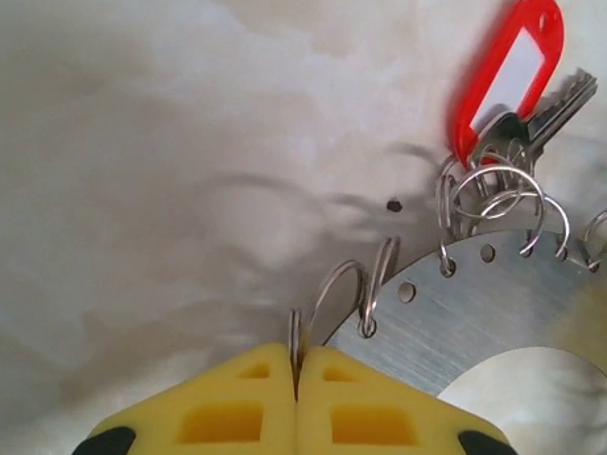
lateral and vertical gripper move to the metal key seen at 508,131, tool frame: right by 0.052 metres and up by 0.028 metres
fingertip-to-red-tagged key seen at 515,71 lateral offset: right by 0.054 metres
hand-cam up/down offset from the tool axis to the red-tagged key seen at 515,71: up by 0.041 metres
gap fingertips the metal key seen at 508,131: 0.078 metres
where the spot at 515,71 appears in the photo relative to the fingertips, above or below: above
